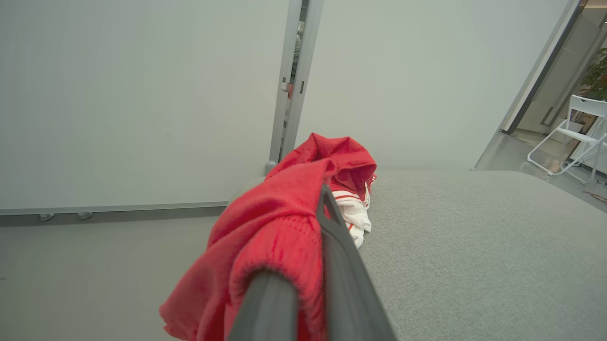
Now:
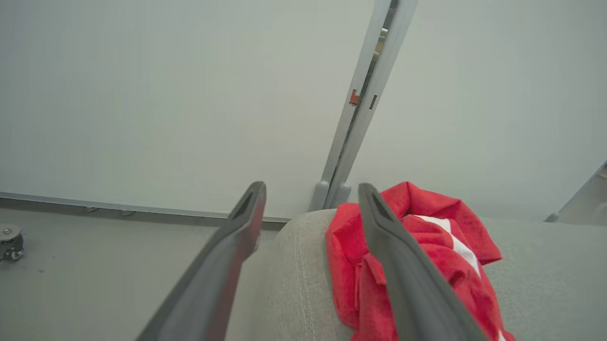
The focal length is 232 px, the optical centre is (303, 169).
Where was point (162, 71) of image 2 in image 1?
[106, 73]
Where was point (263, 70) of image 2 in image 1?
[201, 66]
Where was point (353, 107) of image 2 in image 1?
[285, 93]
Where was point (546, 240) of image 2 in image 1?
[441, 178]
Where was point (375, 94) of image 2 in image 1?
[303, 80]
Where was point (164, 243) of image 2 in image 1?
[128, 238]
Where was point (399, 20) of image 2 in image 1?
[311, 17]
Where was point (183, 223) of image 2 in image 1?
[145, 218]
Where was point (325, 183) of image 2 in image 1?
[273, 163]
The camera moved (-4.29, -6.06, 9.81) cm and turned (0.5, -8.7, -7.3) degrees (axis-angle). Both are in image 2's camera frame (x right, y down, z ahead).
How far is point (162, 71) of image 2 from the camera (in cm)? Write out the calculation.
Same point in image 1: (106, 73)
Lens distortion: too large to triangulate
Depth by eye ≈ 47.4 cm
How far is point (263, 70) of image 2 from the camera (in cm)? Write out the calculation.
Same point in image 1: (201, 66)
Lens distortion: small
With the camera's turn undone = (201, 66) rotated by (-0.5, 8.7, 7.3) degrees = (254, 64)
Disparity in x = 254 − 263 = -9 px, too small to triangulate
Depth by eye ≈ 50.1 cm
